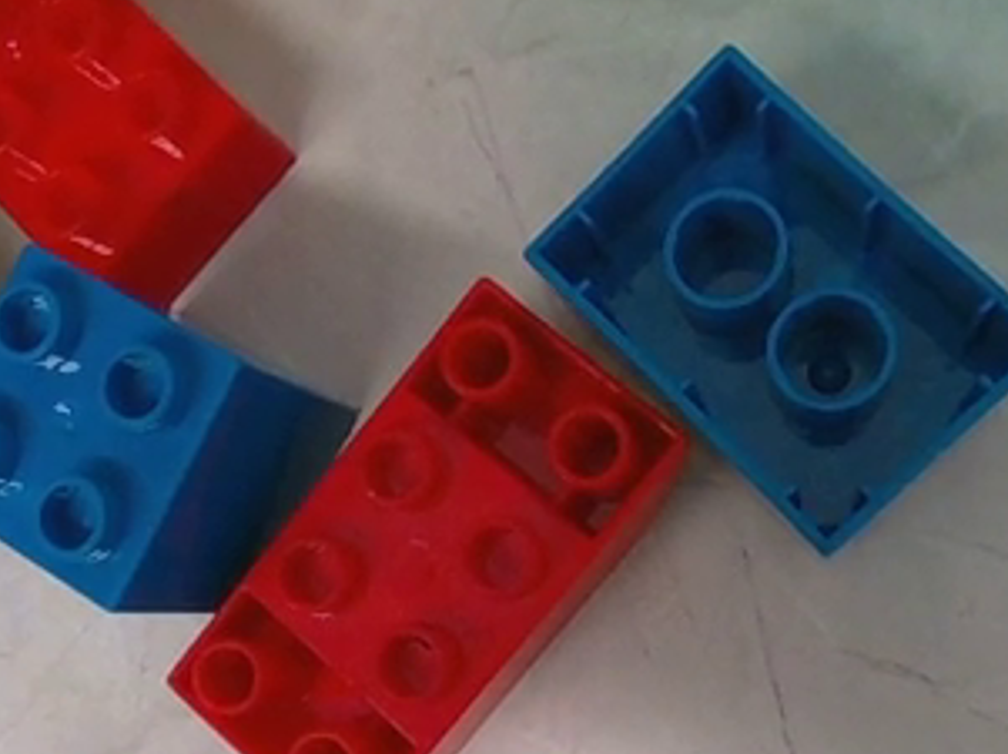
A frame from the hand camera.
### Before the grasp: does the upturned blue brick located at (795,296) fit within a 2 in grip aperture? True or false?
True

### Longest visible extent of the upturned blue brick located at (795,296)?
1.8 in

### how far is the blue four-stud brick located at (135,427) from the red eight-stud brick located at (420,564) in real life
1.4 in

